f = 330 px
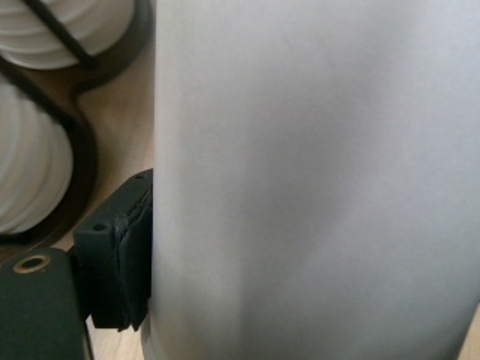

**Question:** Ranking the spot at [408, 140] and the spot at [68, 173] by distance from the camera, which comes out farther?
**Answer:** spot at [68, 173]

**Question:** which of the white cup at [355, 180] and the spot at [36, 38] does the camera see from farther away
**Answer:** spot at [36, 38]

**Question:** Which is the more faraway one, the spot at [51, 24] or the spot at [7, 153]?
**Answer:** spot at [51, 24]

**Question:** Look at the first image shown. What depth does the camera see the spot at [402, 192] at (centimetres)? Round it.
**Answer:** 4

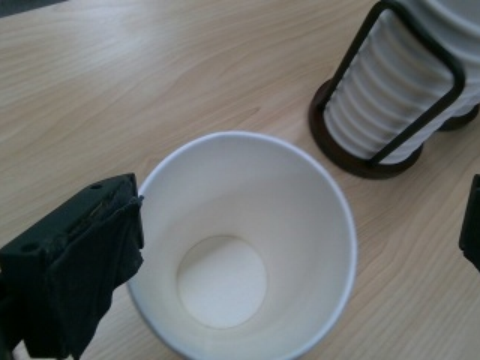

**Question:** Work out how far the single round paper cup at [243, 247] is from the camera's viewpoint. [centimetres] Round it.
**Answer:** 23

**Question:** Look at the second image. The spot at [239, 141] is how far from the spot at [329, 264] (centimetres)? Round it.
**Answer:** 7

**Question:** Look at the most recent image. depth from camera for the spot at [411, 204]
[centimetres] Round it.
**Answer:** 26

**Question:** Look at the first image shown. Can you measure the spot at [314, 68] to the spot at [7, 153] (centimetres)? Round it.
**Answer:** 14

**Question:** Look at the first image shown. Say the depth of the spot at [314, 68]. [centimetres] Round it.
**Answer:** 4

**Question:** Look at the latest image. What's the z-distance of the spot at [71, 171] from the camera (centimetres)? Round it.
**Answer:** 24

